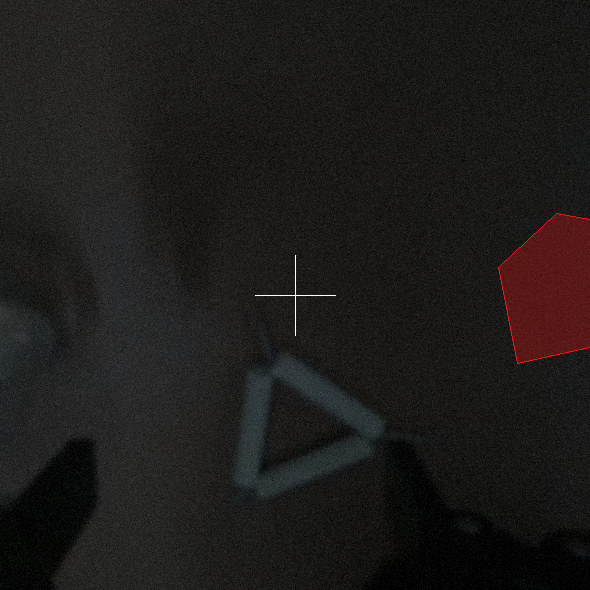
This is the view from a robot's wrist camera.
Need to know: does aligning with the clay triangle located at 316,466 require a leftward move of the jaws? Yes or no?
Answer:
No
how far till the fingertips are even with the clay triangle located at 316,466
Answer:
6.7cm
